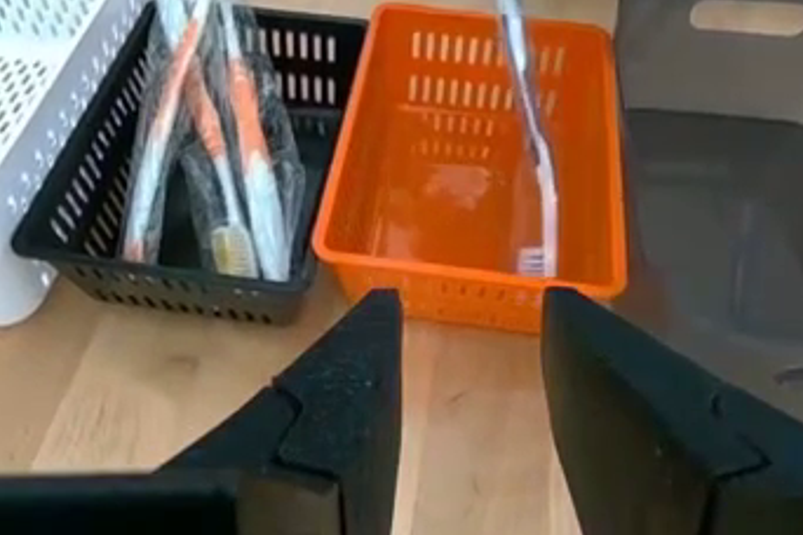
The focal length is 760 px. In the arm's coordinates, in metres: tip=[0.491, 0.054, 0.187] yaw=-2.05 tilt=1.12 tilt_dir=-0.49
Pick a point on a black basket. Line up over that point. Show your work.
Black basket: pixel (69, 231)
Where the gripper would land: below the image
Gap right in the image ~ -0.137 m
Gap up in the image ~ 0.133 m
Image right, in the arm's axes = (cos(yaw), sin(yaw)) = (cos(-2.05), sin(-2.05)) = (-0.461, -0.887)
Image up, in the arm's axes = (-sin(yaw), cos(yaw)) = (0.887, -0.461)
Move = gap right * image right + gap up * image up = -0.137 * (-0.461, -0.887) + 0.133 * (0.887, -0.461) = (0.181, 0.060) m
Target = tip + move = (0.491, 0.054) + (0.181, 0.060) = (0.672, 0.114) m
Length of the move = sqrt(0.181**2 + 0.060**2) = 0.191 m
Lined up before moving (within 0.02 m)? 0.191 >= 0.02, so no
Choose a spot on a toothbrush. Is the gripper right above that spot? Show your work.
Toothbrush: pixel (231, 240)
Where the gripper would land: below the image
Gap right in the image ~ -0.076 m
Gap up in the image ~ 0.143 m
Image right, in the arm's axes = (cos(yaw), sin(yaw)) = (cos(-2.05), sin(-2.05)) = (-0.461, -0.887)
Image up, in the arm's axes = (-sin(yaw), cos(yaw)) = (0.887, -0.461)
Move = gap right * image right + gap up * image up = -0.076 * (-0.461, -0.887) + 0.143 * (0.887, -0.461) = (0.162, 0.001) m
Target = tip + move = (0.491, 0.054) + (0.162, 0.001) = (0.653, 0.055) m
Length of the move = sqrt(0.162**2 + 0.001**2) = 0.162 m
Lined up (within 0.02 m)? 0.162 >= 0.02, so no
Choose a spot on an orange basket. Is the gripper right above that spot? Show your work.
Orange basket: pixel (428, 219)
Where the gripper would land: below the image
Gap right in the image ~ 0.009 m
Gap up in the image ~ 0.171 m
Image right, in the arm's axes = (cos(yaw), sin(yaw)) = (cos(-2.05), sin(-2.05)) = (-0.461, -0.887)
Image up, in the arm's axes = (-sin(yaw), cos(yaw)) = (0.887, -0.461)
Move = gap right * image right + gap up * image up = 0.009 * (-0.461, -0.887) + 0.171 * (0.887, -0.461) = (0.148, -0.087) m
Target = tip + move = (0.491, 0.054) + (0.148, -0.087) = (0.639, -0.033) m
Length of the move = sqrt(0.148**2 + (-0.087)**2) = 0.172 m
Lined up (within 0.02 m)? 0.172 >= 0.02, so no
